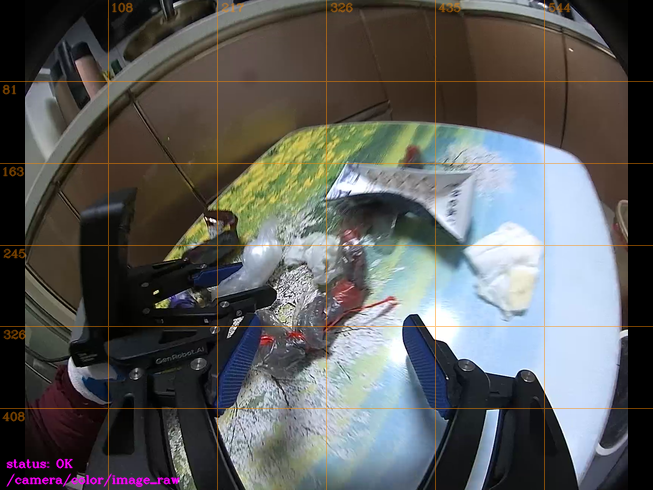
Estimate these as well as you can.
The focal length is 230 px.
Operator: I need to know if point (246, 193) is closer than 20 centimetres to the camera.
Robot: nope
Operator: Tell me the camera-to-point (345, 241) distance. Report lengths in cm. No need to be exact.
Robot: 17 centimetres
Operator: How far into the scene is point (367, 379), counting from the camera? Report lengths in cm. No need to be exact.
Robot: 14 centimetres
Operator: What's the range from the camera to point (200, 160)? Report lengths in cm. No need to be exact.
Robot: 40 centimetres
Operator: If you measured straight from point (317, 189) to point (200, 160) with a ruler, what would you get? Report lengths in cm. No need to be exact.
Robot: 30 centimetres
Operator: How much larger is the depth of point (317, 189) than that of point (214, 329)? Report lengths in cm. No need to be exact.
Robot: 17 centimetres
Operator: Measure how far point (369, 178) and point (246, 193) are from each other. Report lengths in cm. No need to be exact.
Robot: 23 centimetres
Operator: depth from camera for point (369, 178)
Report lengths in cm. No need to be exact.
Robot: 21 centimetres
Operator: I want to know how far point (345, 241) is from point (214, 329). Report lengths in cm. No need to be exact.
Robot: 11 centimetres
